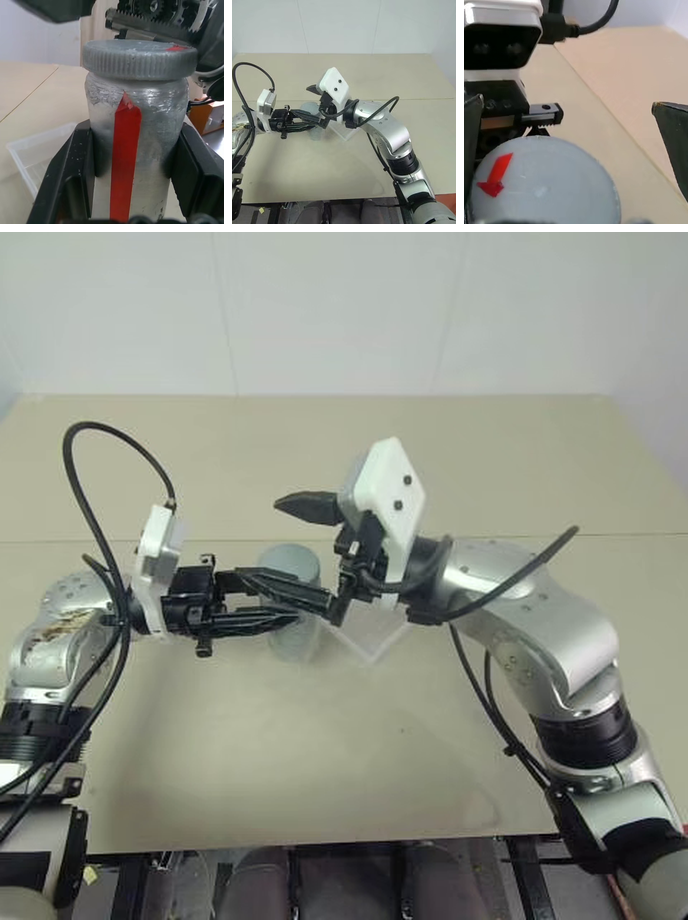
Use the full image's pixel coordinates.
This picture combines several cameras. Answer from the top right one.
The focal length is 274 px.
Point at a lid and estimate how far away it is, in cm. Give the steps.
Position in the image: (543, 190)
Opposite edges: (475, 172), (619, 203)
Apparent size = √((619 − 475)² + (203 − 172)²) = 147 px
Physical size ≈ 5.1 cm
Depth = focal length × physical size / apparent size = 274 × 5.1 / 147 = 9.5 cm
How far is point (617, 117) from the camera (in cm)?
43.2
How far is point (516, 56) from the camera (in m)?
0.16
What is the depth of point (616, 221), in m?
0.09
